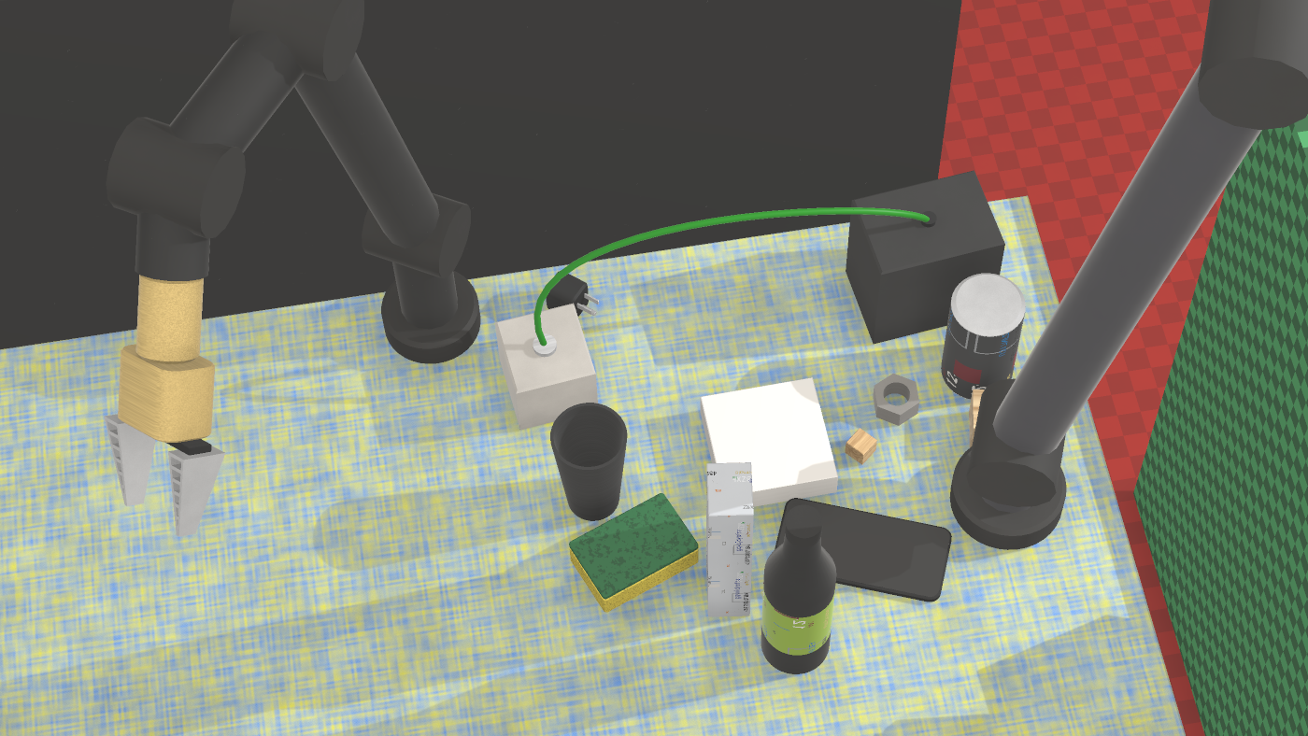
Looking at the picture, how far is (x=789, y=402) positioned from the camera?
2378mm

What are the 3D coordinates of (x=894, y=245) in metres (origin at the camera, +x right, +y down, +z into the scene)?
(0.216, -0.110, 2.353)

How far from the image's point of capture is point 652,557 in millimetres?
2297

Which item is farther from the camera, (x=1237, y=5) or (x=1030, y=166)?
(x=1030, y=166)

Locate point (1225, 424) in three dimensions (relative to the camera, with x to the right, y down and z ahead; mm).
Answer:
(594, 59, 2722)

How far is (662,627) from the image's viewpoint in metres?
2.300

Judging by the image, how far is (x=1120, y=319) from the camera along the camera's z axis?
79.32 inches

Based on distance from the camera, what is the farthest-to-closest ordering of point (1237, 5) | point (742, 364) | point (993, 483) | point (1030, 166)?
point (1030, 166) → point (742, 364) → point (993, 483) → point (1237, 5)

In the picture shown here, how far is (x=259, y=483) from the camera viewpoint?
2.380 metres

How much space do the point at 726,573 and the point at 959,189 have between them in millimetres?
429

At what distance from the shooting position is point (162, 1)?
2.530 metres

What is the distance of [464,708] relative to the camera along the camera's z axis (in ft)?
7.427

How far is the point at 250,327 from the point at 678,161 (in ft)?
2.063

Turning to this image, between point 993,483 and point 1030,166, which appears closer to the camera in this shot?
point 993,483

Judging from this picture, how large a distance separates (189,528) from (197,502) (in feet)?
0.072

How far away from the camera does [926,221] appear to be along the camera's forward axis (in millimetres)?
2358

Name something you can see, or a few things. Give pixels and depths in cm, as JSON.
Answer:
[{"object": "bottle", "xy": [798, 596], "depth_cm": 215.0}, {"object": "sponge", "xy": [633, 552], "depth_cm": 230.0}]

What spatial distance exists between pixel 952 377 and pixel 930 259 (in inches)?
4.74
